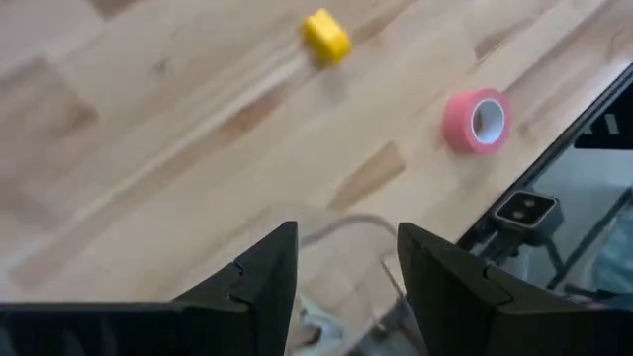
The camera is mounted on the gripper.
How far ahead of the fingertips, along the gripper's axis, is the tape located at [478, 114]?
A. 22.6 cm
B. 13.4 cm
A
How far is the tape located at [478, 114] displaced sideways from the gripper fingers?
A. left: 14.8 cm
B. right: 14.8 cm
B
